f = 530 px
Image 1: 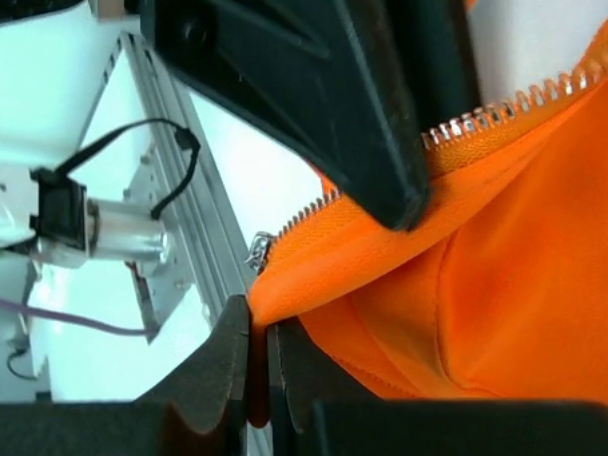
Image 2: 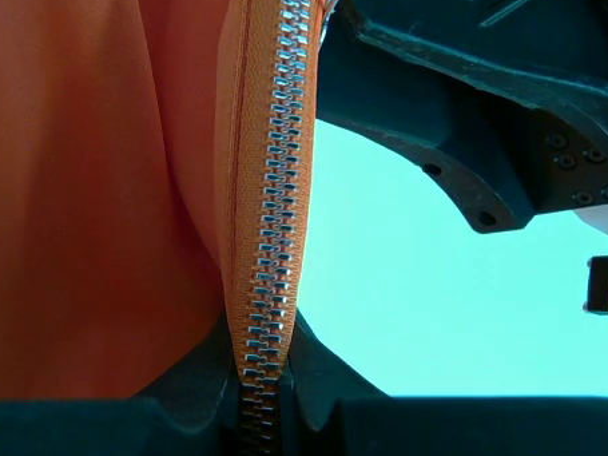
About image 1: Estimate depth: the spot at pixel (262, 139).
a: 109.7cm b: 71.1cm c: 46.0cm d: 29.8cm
c: 46.0cm
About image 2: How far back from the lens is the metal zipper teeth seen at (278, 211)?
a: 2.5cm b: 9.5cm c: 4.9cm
b: 9.5cm
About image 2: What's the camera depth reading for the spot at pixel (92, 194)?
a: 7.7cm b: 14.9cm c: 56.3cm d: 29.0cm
b: 14.9cm
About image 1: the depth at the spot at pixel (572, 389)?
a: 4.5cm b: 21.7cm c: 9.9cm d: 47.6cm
b: 21.7cm
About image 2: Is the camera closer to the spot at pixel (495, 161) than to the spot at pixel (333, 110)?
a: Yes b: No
b: No
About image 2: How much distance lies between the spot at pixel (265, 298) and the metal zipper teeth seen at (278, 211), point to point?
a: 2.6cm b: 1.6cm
b: 1.6cm
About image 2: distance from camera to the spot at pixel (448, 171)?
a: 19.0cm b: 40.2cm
a: 19.0cm
